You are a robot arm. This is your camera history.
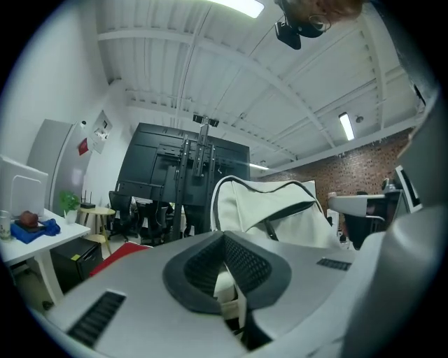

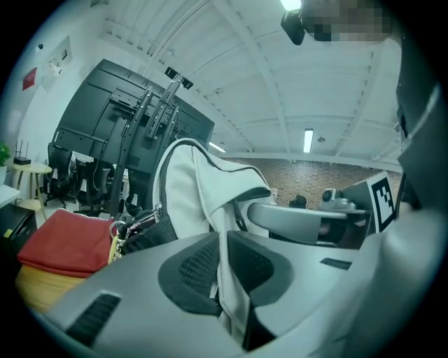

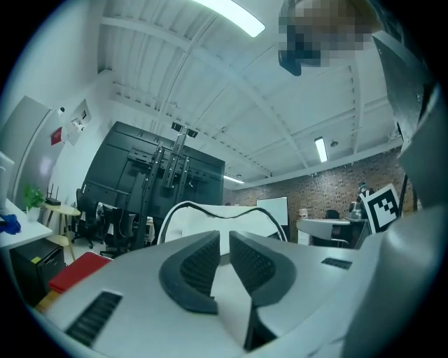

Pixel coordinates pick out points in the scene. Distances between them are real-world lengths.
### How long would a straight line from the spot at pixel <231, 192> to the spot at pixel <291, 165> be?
It comes to 10.9 ft.

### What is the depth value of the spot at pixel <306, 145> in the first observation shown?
About 9.9 ft.

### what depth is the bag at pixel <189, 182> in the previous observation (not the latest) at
Roughly 0.4 ft from the viewpoint.

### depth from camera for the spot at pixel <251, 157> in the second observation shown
That's 15.0 ft.

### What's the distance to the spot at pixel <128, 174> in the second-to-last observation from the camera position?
4.1 ft or so.

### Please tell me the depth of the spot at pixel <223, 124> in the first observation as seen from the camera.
Close to 8.3 ft.

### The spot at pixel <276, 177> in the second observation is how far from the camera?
Estimated at 12.3 ft.

